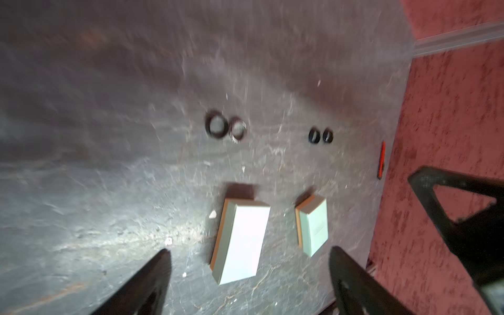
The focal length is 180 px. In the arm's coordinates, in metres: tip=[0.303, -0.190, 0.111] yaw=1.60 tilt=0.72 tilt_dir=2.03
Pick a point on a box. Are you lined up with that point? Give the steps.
Box: pixel (245, 213)
Where the gripper would land if it went straight down: (185, 195)
Error right in the image ≈ 0.051 m
Error up in the image ≈ -0.024 m
Image right, in the arm's axes = (cos(yaw), sin(yaw)) = (cos(1.60), sin(1.60)) = (-0.029, 1.000)
Image up, in the arm's axes = (-sin(yaw), cos(yaw)) = (-1.000, -0.029)
Move = error right × image right + error up × image up = 0.051 × (-0.029, 1.000) + (-0.024) × (-1.000, -0.029) = (0.023, 0.052) m
Goal = tip + move = (0.303, -0.190) + (0.023, 0.052) = (0.326, -0.138) m
Length of the move = √(0.023² + 0.052²) = 0.057 m
Lined up (within 0.02 m)? 0.057 ≥ 0.02, so no
